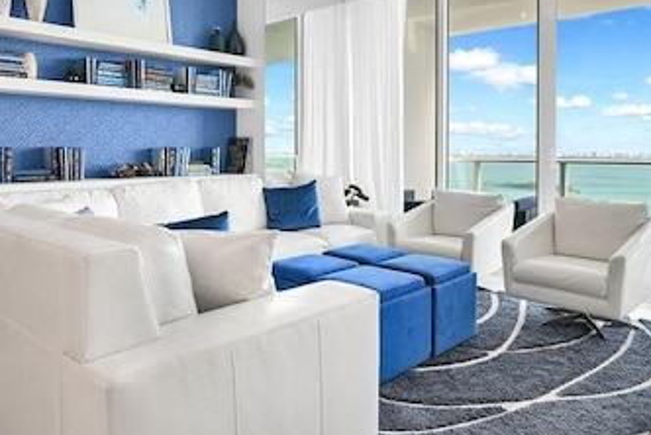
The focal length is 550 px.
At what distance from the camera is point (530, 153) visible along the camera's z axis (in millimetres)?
4574

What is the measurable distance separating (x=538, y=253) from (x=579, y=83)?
1581mm

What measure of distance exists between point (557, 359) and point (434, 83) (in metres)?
3.01

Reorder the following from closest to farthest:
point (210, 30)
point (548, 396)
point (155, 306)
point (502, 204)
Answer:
point (155, 306) < point (548, 396) < point (502, 204) < point (210, 30)

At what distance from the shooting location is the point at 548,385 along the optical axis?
269 cm

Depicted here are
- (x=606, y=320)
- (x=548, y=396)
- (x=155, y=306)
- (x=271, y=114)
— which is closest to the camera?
(x=155, y=306)

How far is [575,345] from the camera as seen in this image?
10.4 ft

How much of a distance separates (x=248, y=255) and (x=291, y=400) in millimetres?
472

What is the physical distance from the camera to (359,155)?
555cm

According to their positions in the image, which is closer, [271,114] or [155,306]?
[155,306]

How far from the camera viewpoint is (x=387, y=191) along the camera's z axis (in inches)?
213

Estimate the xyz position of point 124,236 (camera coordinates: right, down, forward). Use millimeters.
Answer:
(-609, 48, 1729)

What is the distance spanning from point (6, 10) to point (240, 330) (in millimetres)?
3085

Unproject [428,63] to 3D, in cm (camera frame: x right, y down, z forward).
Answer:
(101, -151, 523)

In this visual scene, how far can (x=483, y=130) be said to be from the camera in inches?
202

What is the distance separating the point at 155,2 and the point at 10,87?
4.58 ft

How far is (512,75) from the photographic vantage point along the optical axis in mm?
4793

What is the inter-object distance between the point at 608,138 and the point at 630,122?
20cm

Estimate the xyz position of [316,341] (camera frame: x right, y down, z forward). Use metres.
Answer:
(-0.02, 0.38, 1.78)

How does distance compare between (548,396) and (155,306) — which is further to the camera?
(548,396)

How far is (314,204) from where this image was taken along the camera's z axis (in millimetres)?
4513

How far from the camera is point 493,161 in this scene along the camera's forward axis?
515 cm

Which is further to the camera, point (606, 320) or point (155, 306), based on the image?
point (606, 320)
